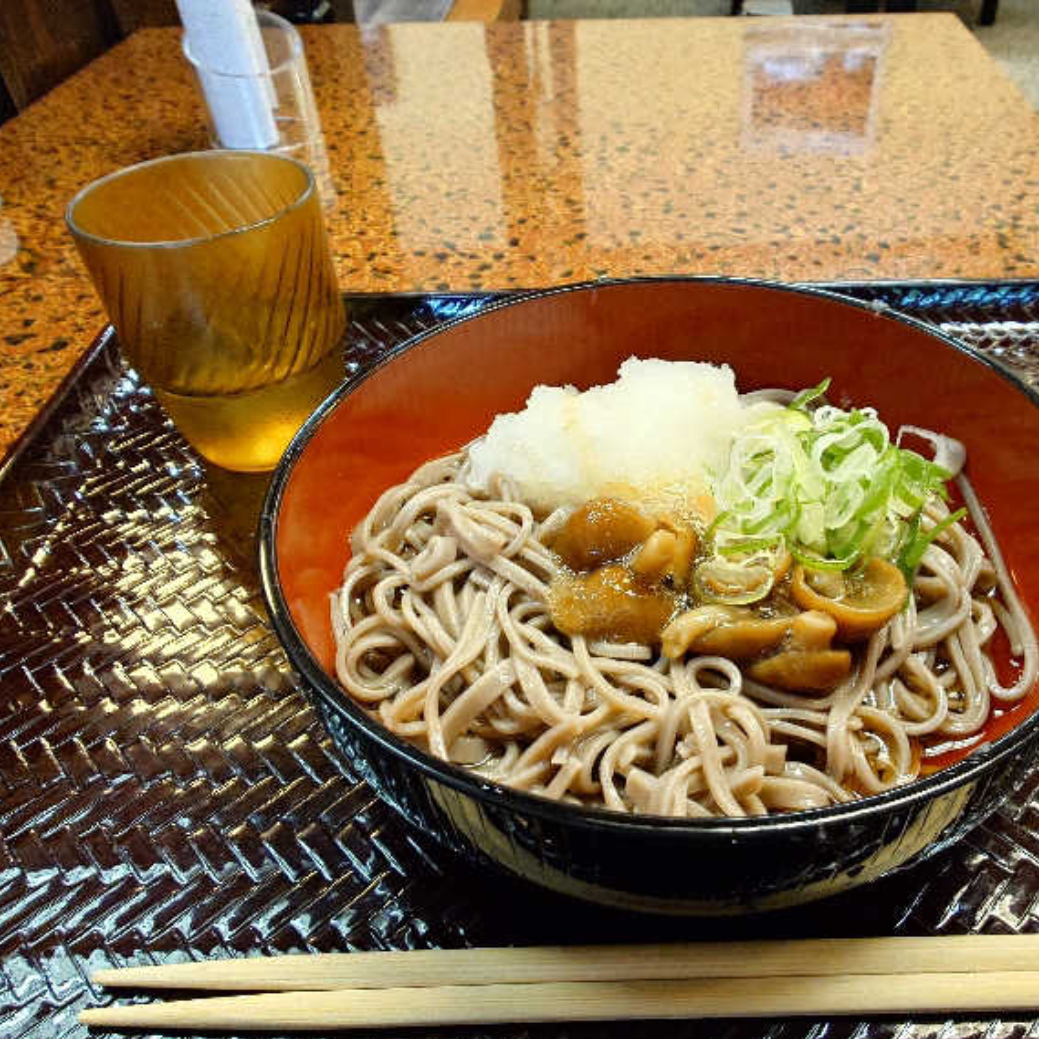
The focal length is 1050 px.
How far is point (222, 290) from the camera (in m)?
0.317
